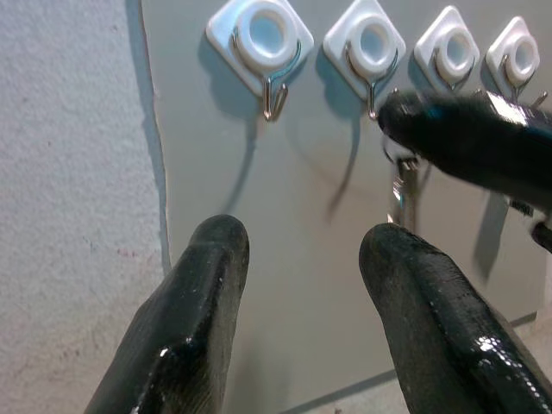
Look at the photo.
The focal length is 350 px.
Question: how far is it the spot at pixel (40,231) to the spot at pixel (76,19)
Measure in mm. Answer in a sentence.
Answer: The distance of the spot at pixel (40,231) from the spot at pixel (76,19) is about 87mm.

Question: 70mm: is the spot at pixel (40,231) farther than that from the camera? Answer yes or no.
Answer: yes

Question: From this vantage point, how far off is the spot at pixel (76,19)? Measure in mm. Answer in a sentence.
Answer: From the lens, the spot at pixel (76,19) is about 139mm away.

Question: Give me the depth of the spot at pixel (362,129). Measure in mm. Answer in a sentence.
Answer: Seen from the camera, the spot at pixel (362,129) lies at a depth of 200mm.

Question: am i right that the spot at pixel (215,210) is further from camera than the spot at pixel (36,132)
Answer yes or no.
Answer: yes

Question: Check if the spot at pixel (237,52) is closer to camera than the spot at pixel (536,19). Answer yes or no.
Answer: yes

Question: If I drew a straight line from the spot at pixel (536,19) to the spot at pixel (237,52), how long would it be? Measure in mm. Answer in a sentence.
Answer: The direct distance between the spot at pixel (536,19) and the spot at pixel (237,52) works out to 230mm.

